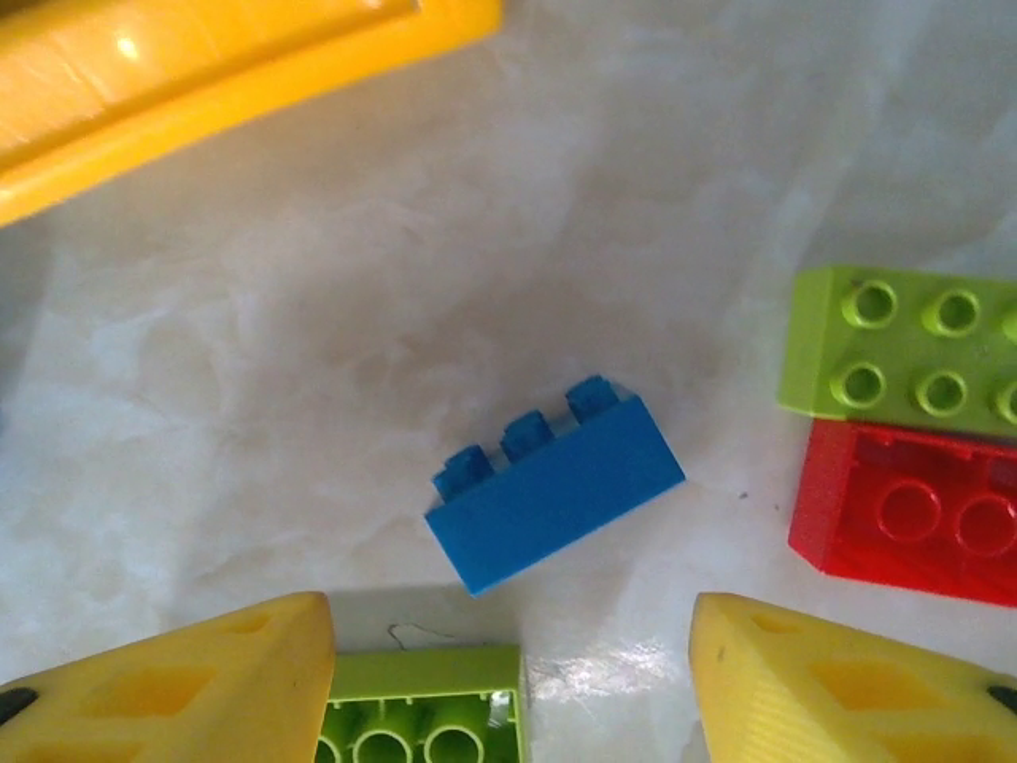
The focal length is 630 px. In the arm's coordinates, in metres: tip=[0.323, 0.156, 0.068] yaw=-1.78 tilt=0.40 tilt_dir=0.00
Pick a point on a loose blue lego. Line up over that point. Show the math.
Loose blue lego: at (556, 503)
Going straight down, the gripper lands at: (524, 561)
Gap right in the image ~ 0.006 m
Gap up in the image ~ 0.011 m
Image right, in the arm's axes = (cos(yaw), sin(yaw)) = (cos(-1.78), sin(-1.78)) = (-0.208, -0.978)
Image up, in the arm's axes = (-sin(yaw), cos(yaw)) = (0.978, -0.208)
Move = gap right * image right + gap up * image up = 0.006 * (-0.208, -0.978) + 0.011 * (0.978, -0.208) = (0.010, -0.008) m
Target = tip + move = (0.323, 0.156) + (0.010, -0.008) = (0.333, 0.148) m
Length of the move = sqrt(0.010**2 + (-0.008)**2) = 0.013 m
Lined up before moving (within 0.02 m)? 0.013 < 0.02, so yes
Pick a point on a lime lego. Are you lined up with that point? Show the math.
Lime lego: at (906, 342)
Going straight down, the gripper lands at: (524, 561)
Gap right in the image ~ 0.076 m
Gap up in the image ~ 0.043 m
Image right, in the arm's axes = (cos(yaw), sin(yaw)) = (cos(-1.78), sin(-1.78)) = (-0.208, -0.978)
Image up, in the arm's axes = (-sin(yaw), cos(yaw)) = (0.978, -0.208)
Move = gap right * image right + gap up * image up = 0.076 * (-0.208, -0.978) + 0.043 * (0.978, -0.208) = (0.026, -0.083) m
Target = tip + move = (0.323, 0.156) + (0.026, -0.083) = (0.349, 0.073) m
Length of the move = sqrt(0.026**2 + (-0.083)**2) = 0.087 m
Lined up (within 0.02 m)? 0.087 >= 0.02, so no
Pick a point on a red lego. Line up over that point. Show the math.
Red lego: at (914, 509)
Going straight down, the gripper lands at: (524, 561)
Gap right in the image ~ 0.079 m
Gap up in the image ~ 0.009 m
Image right, in the arm's axes = (cos(yaw), sin(yaw)) = (cos(-1.78), sin(-1.78)) = (-0.208, -0.978)
Image up, in the arm's axes = (-sin(yaw), cos(yaw)) = (0.978, -0.208)
Move = gap right * image right + gap up * image up = 0.079 * (-0.208, -0.978) + 0.009 * (0.978, -0.208) = (-0.008, -0.079) m
Target = tip + move = (0.323, 0.156) + (-0.008, -0.079) = (0.315, 0.077) m
Length of the move = sqrt((-0.008)**2 + (-0.079)**2) = 0.079 m
Lined up before moving (within 0.02 m)? 0.079 >= 0.02, so no
